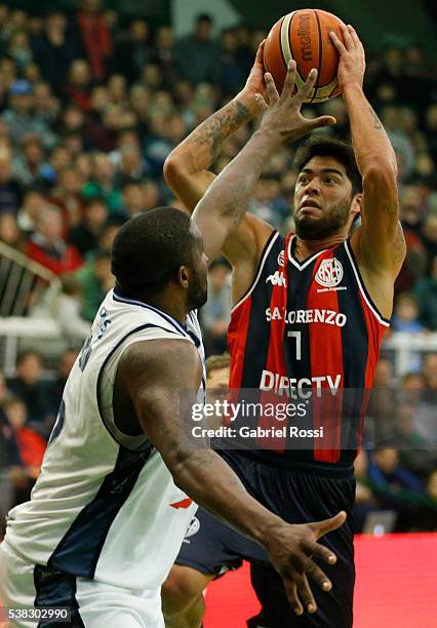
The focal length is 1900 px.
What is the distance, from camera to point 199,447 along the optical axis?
198 inches

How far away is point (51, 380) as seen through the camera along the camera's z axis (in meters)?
15.4

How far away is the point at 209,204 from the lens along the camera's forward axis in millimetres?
7010

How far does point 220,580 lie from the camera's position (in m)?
10.5

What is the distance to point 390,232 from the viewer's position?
750 centimetres

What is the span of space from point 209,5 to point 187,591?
23864 millimetres

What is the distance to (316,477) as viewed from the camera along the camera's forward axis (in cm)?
748

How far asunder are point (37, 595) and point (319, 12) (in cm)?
322

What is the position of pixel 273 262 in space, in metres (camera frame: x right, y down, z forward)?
(0.23, -0.22, 7.92)

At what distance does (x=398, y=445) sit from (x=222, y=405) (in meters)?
8.13

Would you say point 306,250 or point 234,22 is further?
point 234,22

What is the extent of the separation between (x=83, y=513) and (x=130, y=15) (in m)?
24.4

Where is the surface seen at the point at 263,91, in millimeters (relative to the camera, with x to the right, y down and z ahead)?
(190, -944, 8083)

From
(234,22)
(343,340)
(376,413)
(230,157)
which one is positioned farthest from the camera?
(234,22)

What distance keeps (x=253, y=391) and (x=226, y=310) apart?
961 centimetres

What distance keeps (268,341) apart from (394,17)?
25.9m

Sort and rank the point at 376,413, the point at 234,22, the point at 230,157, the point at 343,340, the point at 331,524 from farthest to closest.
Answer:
1. the point at 234,22
2. the point at 230,157
3. the point at 376,413
4. the point at 343,340
5. the point at 331,524

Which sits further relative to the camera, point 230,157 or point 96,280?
point 230,157

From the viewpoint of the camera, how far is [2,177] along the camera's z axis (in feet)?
59.7

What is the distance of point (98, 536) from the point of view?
5.61m

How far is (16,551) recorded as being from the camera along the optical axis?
18.9 feet

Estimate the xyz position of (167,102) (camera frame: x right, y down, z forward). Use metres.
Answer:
(-0.65, -2.72, 24.43)

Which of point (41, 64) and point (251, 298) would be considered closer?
point (251, 298)
